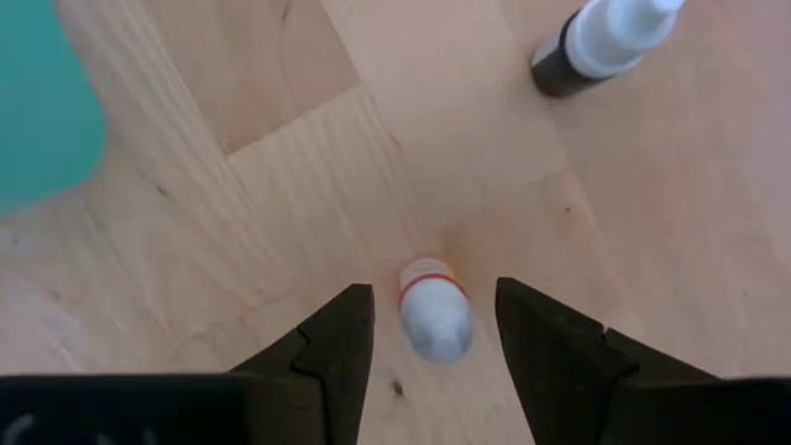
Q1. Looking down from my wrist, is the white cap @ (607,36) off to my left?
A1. No

